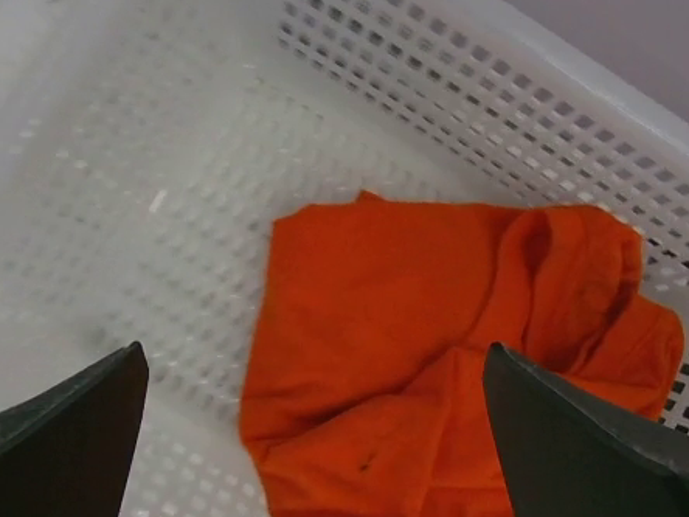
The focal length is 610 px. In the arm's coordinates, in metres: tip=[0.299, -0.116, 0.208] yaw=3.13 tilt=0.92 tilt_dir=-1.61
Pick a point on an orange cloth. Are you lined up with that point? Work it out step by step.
Orange cloth: pixel (365, 432)
Where the gripper would land if lowered straight down: (304, 339)
Offset right in the picture ≈ 0.029 m
Offset up in the picture ≈ -0.044 m
Picture right, in the arm's axes = (cos(yaw), sin(yaw)) = (cos(3.13), sin(3.13)) = (-1.000, 0.012)
Picture up, in the arm's axes = (-sin(yaw), cos(yaw)) = (-0.012, -1.000)
Move = offset right · picture right + offset up · picture up = 0.029 · (-1.000, 0.012) + (-0.044) · (-0.012, -1.000) = (-0.028, 0.044) m
Goal = tip + move = (0.299, -0.116) + (-0.028, 0.044) = (0.271, -0.072) m
Distance to move = √((-0.028)² + 0.044²) = 0.052 m
Lined up (within 0.02 m)? 0.052 ≥ 0.02, so no
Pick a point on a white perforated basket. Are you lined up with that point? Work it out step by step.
White perforated basket: pixel (258, 61)
Where the gripper would land if lowered straight down: (304, 339)
Offset right in the picture ≈ -0.025 m
Offset up in the picture ≈ 0.149 m
Picture right, in the arm's axes = (cos(yaw), sin(yaw)) = (cos(3.13), sin(3.13)) = (-1.000, 0.012)
Picture up, in the arm's axes = (-sin(yaw), cos(yaw)) = (-0.012, -1.000)
Move = offset right · picture right + offset up · picture up = -0.025 · (-1.000, 0.012) + 0.149 · (-0.012, -1.000) = (0.023, -0.149) m
Goal = tip + move = (0.299, -0.116) + (0.023, -0.149) = (0.322, -0.265) m
Distance to move = √(0.023² + (-0.149)²) = 0.151 m
Lined up (within 0.02 m)? 0.151 ≥ 0.02, so no
